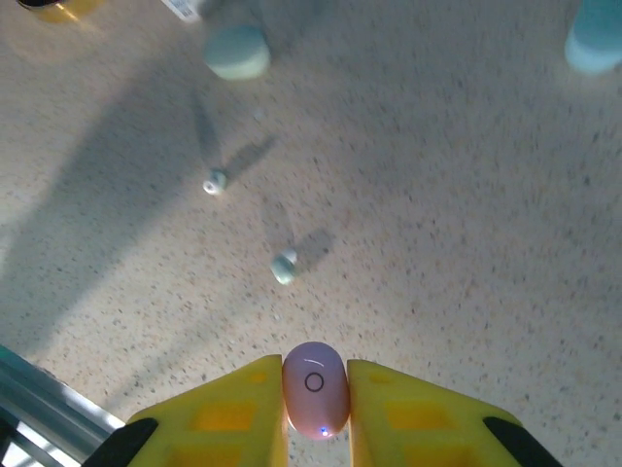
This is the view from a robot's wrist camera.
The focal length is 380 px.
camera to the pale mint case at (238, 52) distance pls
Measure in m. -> The estimated depth of the pale mint case at (238, 52) from the camera is 0.323 m.
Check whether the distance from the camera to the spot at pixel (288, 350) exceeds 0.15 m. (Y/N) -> Y
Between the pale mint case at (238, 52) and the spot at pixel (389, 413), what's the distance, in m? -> Measured in 3D, the distance from the pale mint case at (238, 52) to the spot at pixel (389, 413) is 0.327 m.
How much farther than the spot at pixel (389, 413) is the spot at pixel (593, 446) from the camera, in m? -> The depth of the spot at pixel (593, 446) exceeds that of the spot at pixel (389, 413) by 0.150 m.
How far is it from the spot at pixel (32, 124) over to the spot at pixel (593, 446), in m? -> The vector from the spot at pixel (32, 124) to the spot at pixel (593, 446) has a length of 0.569 m.
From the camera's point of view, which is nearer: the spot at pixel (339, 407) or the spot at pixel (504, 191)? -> In this photo, of the spot at pixel (339, 407) and the spot at pixel (504, 191), the one closer to the camera is the spot at pixel (339, 407).
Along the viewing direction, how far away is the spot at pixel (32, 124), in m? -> The spot at pixel (32, 124) is at a depth of 0.417 m.
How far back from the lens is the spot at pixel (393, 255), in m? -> The distance between the lens and the spot at pixel (393, 255) is 0.275 m.
